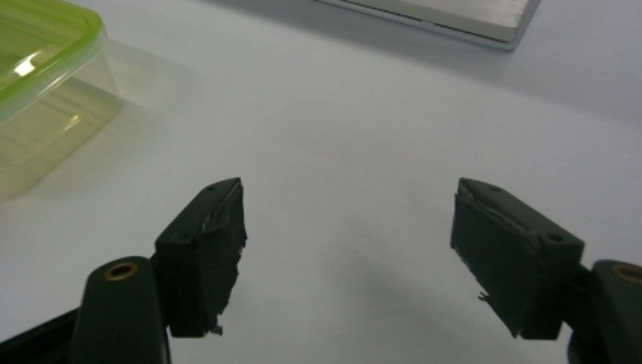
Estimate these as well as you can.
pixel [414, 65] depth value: 21.4 centimetres
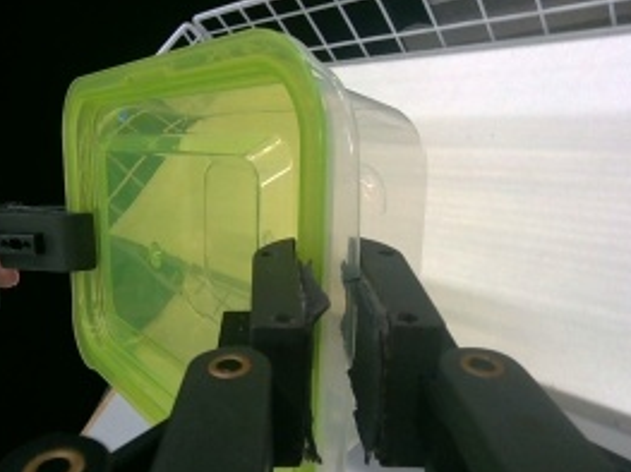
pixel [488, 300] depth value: 38.6 centimetres
